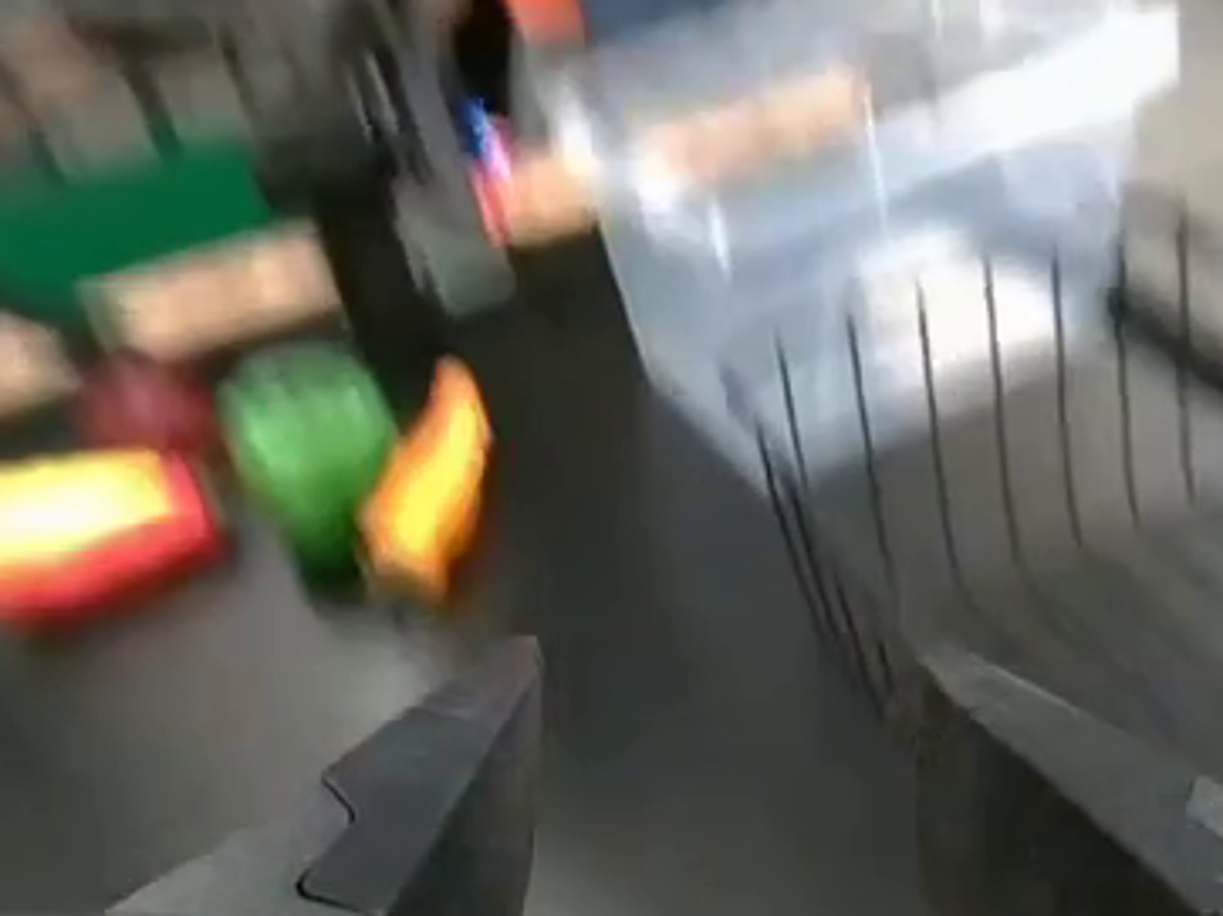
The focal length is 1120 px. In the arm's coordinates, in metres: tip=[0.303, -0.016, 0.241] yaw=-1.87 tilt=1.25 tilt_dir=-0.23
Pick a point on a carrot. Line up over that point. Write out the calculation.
Carrot: at (417, 512)
Where the gripper would land: below the picture
Error right in the picture ≈ -0.156 m
Error up in the picture ≈ 0.318 m
Picture right, in the arm's axes = (cos(yaw), sin(yaw)) = (cos(-1.87), sin(-1.87)) = (-0.295, -0.956)
Picture up, in the arm's axes = (-sin(yaw), cos(yaw)) = (0.956, -0.295)
Move = error right * picture right + error up * picture up = -0.156 * (-0.295, -0.956) + 0.318 * (0.956, -0.295) = (0.350, 0.055) m
New position = tip + move = (0.303, -0.016) + (0.350, 0.055) = (0.653, 0.039) m
Distance to move = sqrt(0.350^2 + 0.055^2) = 0.354 m
Lined up before moving (within 0.02 m)? 0.354 >= 0.02, so no
